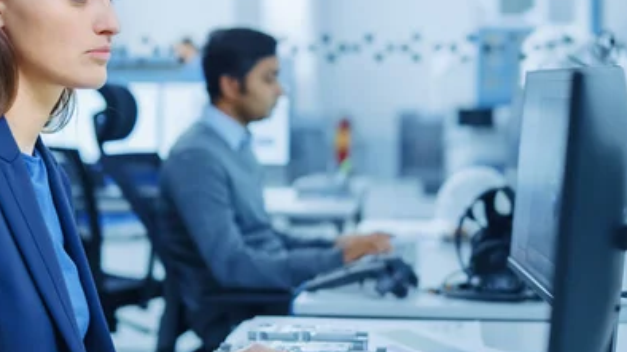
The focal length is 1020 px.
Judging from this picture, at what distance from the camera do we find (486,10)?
4382 millimetres

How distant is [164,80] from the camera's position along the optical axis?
15.2 feet

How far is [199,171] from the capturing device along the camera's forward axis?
276cm

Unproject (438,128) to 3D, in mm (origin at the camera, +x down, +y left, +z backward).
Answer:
(-254, -664, -5419)

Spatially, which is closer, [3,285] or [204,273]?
[3,285]

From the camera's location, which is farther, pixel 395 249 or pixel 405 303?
pixel 395 249

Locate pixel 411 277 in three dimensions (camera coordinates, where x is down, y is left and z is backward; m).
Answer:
(0.22, -0.21, -2.20)

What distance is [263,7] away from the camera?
6087 mm

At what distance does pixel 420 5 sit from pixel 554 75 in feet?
16.1

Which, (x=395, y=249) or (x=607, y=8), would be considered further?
(x=607, y=8)

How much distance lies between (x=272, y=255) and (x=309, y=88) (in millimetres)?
3046

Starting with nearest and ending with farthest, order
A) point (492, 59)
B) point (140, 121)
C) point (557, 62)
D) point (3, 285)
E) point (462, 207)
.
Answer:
point (3, 285), point (557, 62), point (462, 207), point (492, 59), point (140, 121)

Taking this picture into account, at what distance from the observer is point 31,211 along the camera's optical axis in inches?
47.1

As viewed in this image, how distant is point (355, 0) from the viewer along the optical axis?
6.20 meters

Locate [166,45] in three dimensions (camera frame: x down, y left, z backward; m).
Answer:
(-0.60, 0.68, -4.67)

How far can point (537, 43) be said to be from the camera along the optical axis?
3.35 m

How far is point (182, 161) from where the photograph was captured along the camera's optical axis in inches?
110

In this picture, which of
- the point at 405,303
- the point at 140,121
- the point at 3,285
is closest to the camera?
the point at 3,285

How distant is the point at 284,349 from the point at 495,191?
939 mm

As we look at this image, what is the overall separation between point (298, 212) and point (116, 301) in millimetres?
853

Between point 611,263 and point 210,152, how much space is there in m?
2.10

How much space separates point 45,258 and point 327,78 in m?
4.79

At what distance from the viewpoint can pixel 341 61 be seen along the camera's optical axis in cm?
499
